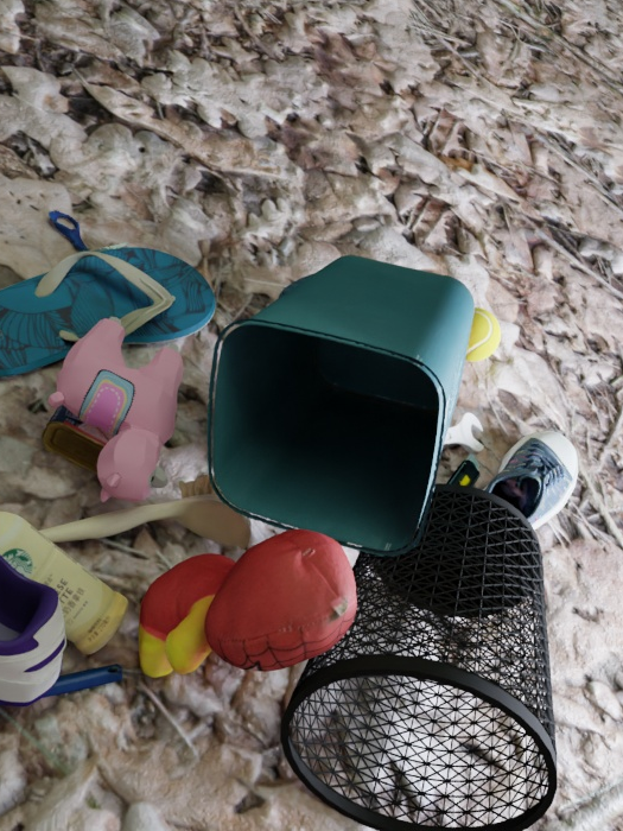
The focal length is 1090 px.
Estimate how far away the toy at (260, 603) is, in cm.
87.6
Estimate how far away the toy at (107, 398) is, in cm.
96.3
